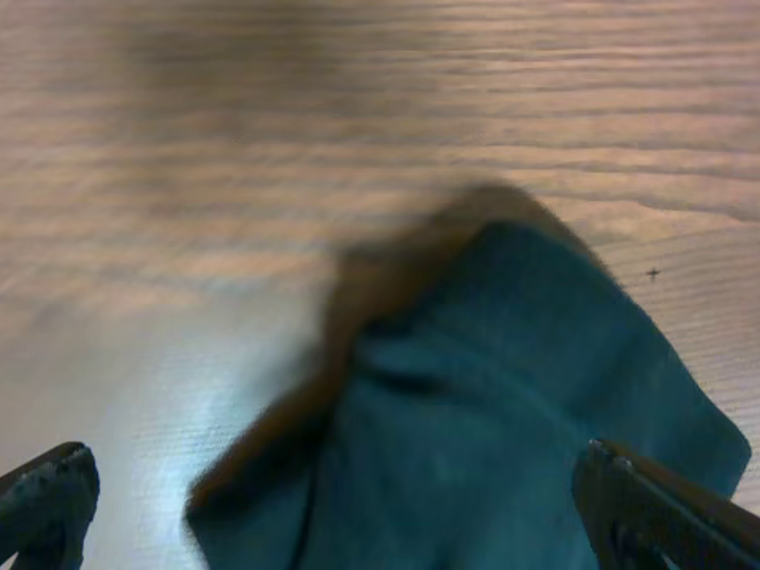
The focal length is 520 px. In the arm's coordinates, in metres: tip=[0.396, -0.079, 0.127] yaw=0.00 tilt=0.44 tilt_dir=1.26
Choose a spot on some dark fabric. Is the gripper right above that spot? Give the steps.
Dark fabric: at (526, 364)
Where the gripper would land: (291, 349)
Gap right in the picture ≈ 0.087 m
Gap up in the picture ≈ 0.000 m
Picture right, in the arm's axes = (cos(yaw), sin(yaw)) = (cos(0.00), sin(0.00)) = (1.000, 0.000)
Picture up, in the arm's axes = (-sin(yaw), cos(yaw)) = (0.000, 1.000)
Move = gap right × picture right + gap up × picture up = 0.087 × (1.000, 0.000) + 0.000 × (0.000, 1.000) = (0.087, 0.000) m
Target = tip + move = (0.396, -0.079) + (0.087, 0.000) = (0.483, -0.079) m
Distance to move = √(0.087² + 0.000²) = 0.087 m
Lined up (within 0.02 m)? 0.087 ≥ 0.02, so no
